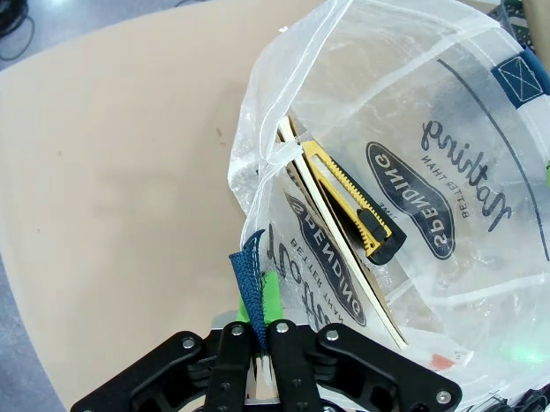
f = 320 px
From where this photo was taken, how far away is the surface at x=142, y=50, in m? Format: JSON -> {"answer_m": 0.325}
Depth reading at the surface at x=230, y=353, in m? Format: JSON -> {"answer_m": 0.092}
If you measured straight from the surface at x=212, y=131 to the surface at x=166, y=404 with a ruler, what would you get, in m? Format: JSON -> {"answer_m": 0.297}
